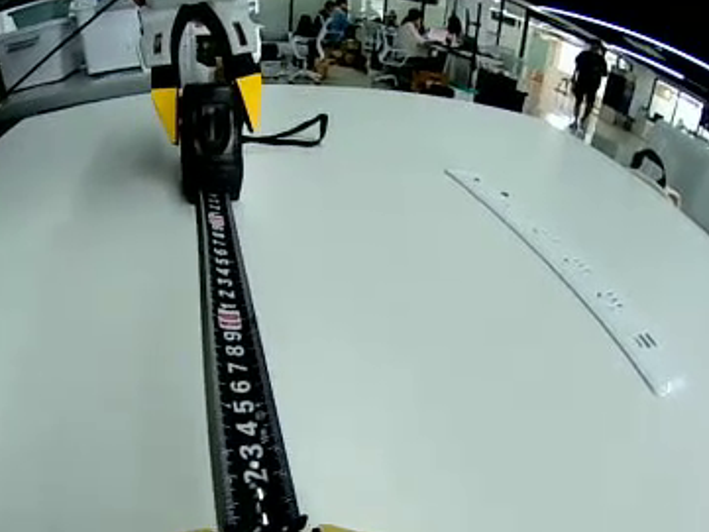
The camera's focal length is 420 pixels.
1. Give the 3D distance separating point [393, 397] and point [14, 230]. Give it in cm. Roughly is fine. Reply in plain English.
The vector from point [393, 397] to point [14, 230] has a length of 29 cm.
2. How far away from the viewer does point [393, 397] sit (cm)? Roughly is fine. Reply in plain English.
Along the camera's viewing axis, point [393, 397] is 17 cm out.
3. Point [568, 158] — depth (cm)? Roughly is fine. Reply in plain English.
The distance from the camera to point [568, 158] comes out to 64 cm.
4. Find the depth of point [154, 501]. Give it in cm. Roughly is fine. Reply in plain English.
The scene depth at point [154, 501] is 11 cm.
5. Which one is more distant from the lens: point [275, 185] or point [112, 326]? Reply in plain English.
Of point [275, 185] and point [112, 326], the one with the larger depth is point [275, 185].
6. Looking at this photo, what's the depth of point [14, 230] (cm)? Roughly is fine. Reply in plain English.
Seen from the camera, point [14, 230] lies at a depth of 24 cm.
